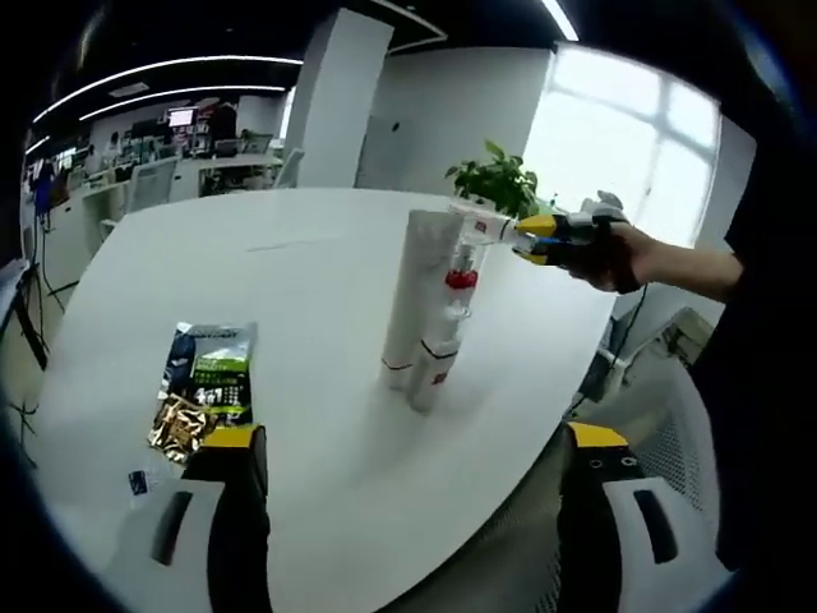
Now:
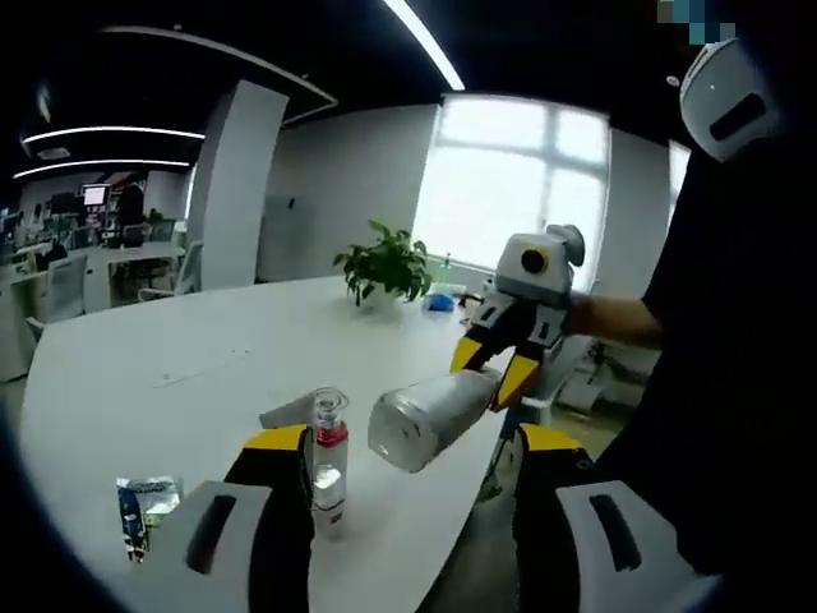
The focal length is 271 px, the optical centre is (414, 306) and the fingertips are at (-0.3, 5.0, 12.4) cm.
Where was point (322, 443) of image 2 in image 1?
[450, 283]
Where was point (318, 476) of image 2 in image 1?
[445, 309]
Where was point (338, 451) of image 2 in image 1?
[463, 296]
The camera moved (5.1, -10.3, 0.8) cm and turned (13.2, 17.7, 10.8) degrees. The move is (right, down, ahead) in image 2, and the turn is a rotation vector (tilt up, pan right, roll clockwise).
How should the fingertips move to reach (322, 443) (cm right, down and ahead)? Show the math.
In image 1: (450, 283)
Lens distortion: too large to triangulate
Estimated depth ≈ 24.1 cm
Right of the camera ≈ -9.5 cm
Down from the camera ≈ 14.0 cm
From the fingertips = (right, down, depth) - fingertips = (-9.5, 14.0, 24.1) - (-0.3, 5.0, 12.4) = (-9.2, 9.0, 11.7) cm
Would the fingertips close on that exact spot? no
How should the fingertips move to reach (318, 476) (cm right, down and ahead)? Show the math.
In image 1: (445, 309)
Lens distortion: too large to triangulate
Estimated depth ≈ 20.2 cm
Right of the camera ≈ -8.8 cm
Down from the camera ≈ 15.6 cm
From the fingertips = (right, down, depth) - fingertips = (-8.8, 15.6, 20.2) - (-0.3, 5.0, 12.4) = (-8.5, 10.6, 7.8) cm
Would the fingertips close on that exact spot? no
